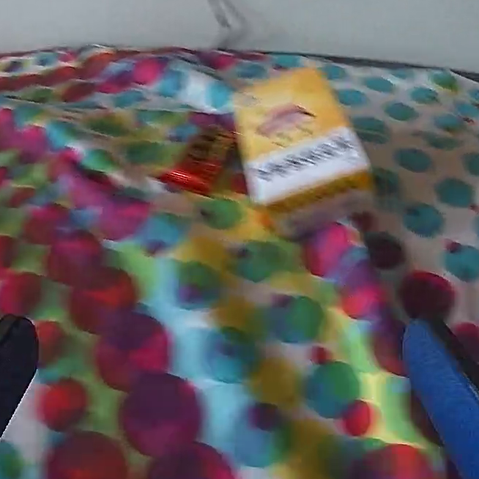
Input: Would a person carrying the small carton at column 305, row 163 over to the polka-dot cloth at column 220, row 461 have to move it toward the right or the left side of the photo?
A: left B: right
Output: A
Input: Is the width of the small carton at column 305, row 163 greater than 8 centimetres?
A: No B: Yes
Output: A
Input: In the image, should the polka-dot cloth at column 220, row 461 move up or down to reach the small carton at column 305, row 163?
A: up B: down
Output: A
